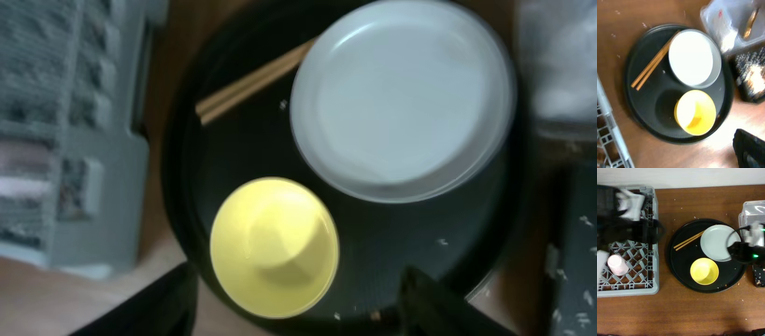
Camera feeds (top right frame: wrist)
How much left-right adjustment before the fingers are lined up with the bowl at (695, 112)? Use a full sentence.
I need to move sideways to line up with the bowl at (695, 112), and the move is 4.1 inches right.

How much do the fingers need to go left or right to get in line with the plate at (693, 59)? Use a full sentence.
Measured left/right from the fingertips, the plate at (693, 59) sits 4.1 inches right.

how far is the bowl at (695, 112) in front of gripper along the direction its pointing
Use a full sentence.
To be level with the bowl at (695, 112), the gripper must still advance 12.2 inches.

Distance from the jaw tips to the tray at (643, 107) along the approach axis? Use a full sentence.
Projected onto the approach axis, the distance from the fingertips to the tray at (643, 107) comes to 10.8 inches.

What's the distance to the plate at (693, 59) from the camera position? Use a full sentence.
Seen from the camera, the plate at (693, 59) lies at a depth of 19.5 inches.

